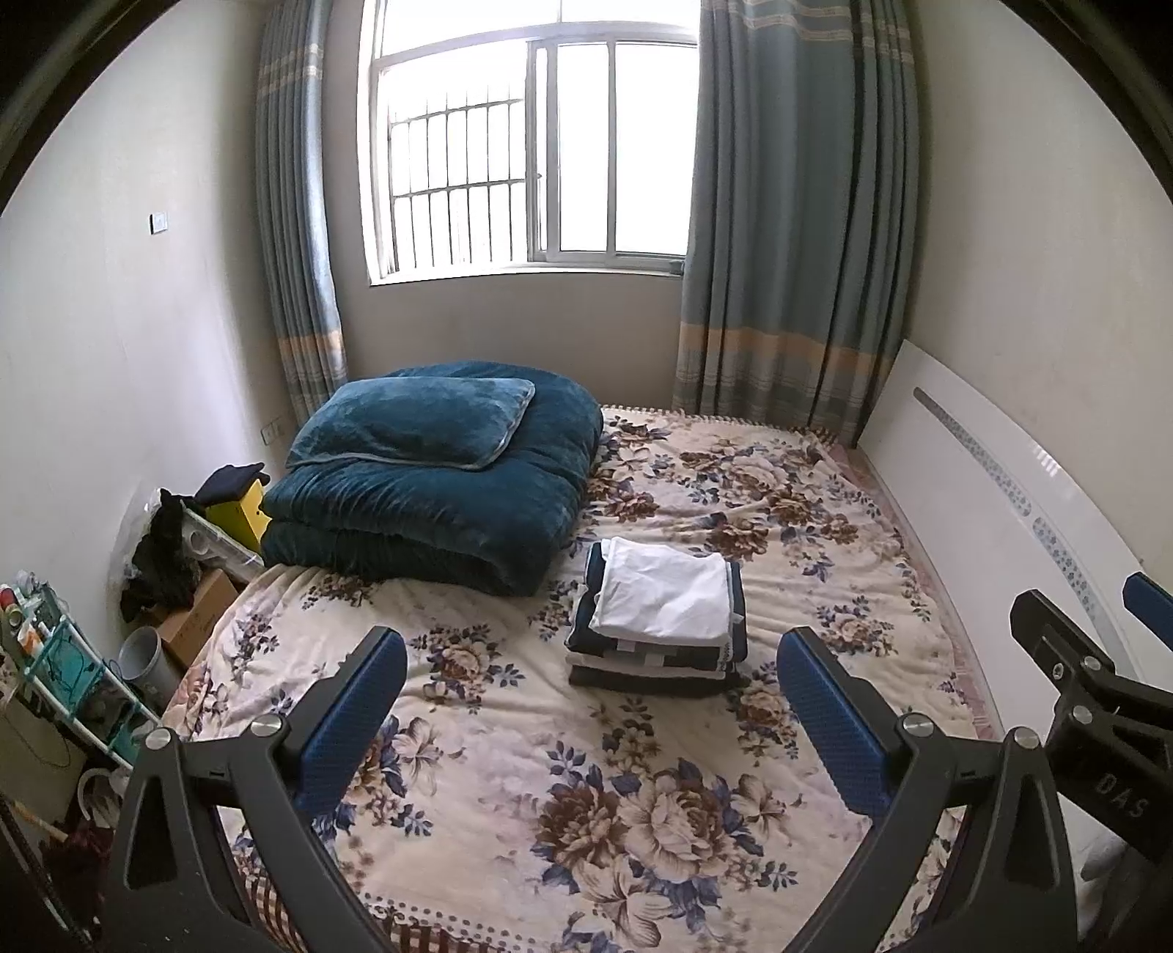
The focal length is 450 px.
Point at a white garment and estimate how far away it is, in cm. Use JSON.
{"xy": [657, 594], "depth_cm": 68.9}
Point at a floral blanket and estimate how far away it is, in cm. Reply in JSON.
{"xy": [515, 808], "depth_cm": 54.0}
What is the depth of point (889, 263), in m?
1.178
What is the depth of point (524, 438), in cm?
104.1
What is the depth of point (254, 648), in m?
0.706
